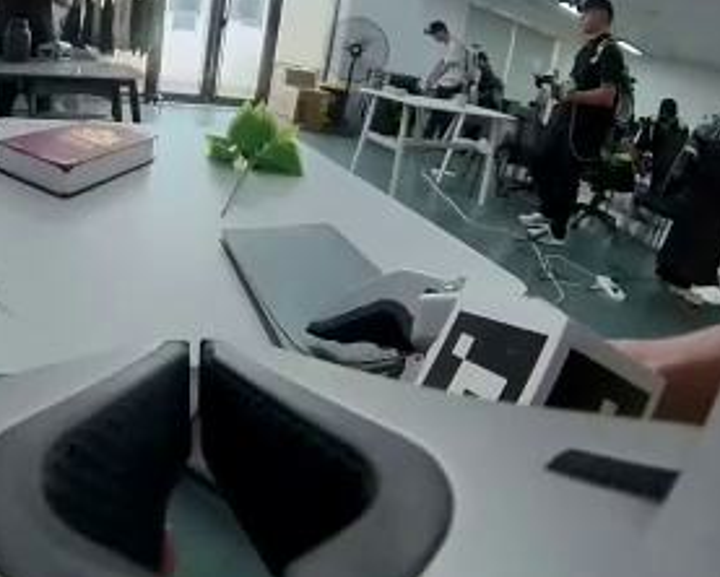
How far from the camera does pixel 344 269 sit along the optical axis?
0.456 meters

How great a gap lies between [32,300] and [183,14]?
4.968m

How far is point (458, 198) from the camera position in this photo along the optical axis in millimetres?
3594

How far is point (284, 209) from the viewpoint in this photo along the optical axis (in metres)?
0.568

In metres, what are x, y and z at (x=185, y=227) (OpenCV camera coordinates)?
(-0.202, -0.065, 0.440)

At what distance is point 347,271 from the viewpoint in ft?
1.486

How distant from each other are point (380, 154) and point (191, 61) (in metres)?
2.636

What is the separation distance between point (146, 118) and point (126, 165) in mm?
3727

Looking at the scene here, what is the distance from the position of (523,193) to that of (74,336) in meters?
4.464

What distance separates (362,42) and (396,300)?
489.8 centimetres

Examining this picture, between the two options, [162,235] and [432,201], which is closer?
[162,235]

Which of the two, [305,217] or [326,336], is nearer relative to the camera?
[326,336]

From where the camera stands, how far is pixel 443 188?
3.713m

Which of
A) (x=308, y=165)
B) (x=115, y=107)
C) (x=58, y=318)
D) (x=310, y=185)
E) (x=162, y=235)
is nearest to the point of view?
(x=58, y=318)

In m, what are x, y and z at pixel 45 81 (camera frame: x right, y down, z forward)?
(-1.269, -0.803, 1.114)

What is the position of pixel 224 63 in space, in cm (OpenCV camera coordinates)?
(-158.6, -284.5, 430.4)

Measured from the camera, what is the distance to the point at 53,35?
1407mm

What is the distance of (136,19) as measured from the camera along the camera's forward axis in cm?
298.4

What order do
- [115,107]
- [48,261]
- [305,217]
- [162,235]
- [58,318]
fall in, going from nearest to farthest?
[58,318], [48,261], [162,235], [305,217], [115,107]

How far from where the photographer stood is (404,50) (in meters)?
5.267

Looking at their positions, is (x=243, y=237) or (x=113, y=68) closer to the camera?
(x=243, y=237)

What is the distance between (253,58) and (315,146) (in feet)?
6.005

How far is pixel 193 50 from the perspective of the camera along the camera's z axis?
3956mm
